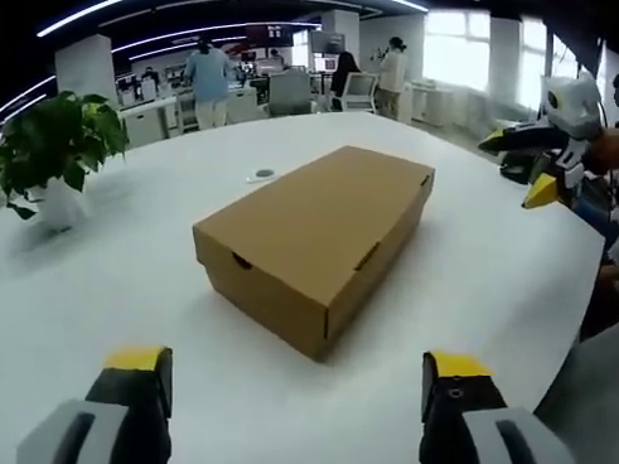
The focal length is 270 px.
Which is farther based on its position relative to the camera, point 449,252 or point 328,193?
point 449,252

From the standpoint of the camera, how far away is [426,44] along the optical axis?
3801mm

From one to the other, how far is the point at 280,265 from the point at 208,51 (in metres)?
2.750

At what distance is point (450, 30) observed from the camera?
129.13 inches

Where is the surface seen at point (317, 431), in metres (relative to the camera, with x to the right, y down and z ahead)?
(0.008, 0.158, 0.167)

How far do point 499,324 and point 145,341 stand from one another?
39.5cm

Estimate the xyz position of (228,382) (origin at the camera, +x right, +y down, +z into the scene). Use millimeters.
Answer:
(-70, 134, 201)

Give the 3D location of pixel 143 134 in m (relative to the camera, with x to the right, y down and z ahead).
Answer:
(-1.876, -1.110, 2.432)

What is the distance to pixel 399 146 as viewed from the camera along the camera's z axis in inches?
28.54

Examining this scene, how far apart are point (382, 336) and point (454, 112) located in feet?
16.484

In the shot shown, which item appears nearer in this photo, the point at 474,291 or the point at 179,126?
the point at 474,291

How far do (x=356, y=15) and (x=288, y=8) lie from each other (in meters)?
1.551

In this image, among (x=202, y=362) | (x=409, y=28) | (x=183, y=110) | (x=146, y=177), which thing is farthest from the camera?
(x=409, y=28)

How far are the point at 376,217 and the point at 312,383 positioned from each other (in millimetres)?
164

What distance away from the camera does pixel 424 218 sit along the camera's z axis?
413 millimetres

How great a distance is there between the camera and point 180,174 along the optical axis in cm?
58.5

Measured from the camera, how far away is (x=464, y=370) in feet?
0.278

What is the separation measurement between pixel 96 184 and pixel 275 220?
69.5cm

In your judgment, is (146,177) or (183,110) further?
(183,110)

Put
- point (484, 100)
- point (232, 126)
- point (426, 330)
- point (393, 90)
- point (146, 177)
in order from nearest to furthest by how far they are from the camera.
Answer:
point (426, 330) < point (146, 177) < point (232, 126) < point (393, 90) < point (484, 100)

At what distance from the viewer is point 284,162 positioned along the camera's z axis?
0.618m

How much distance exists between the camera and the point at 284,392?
196 millimetres

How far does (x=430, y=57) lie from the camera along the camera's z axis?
3.864 m
